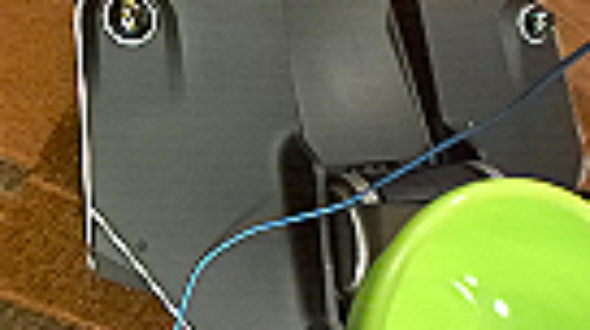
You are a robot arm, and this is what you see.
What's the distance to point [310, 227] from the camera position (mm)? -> About 407 millimetres.
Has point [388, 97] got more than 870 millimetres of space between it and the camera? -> no
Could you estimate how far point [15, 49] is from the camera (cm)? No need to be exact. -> The camera is 61 centimetres from point [15, 49].
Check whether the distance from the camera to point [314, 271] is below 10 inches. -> no
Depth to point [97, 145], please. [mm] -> 375 millimetres from the camera.
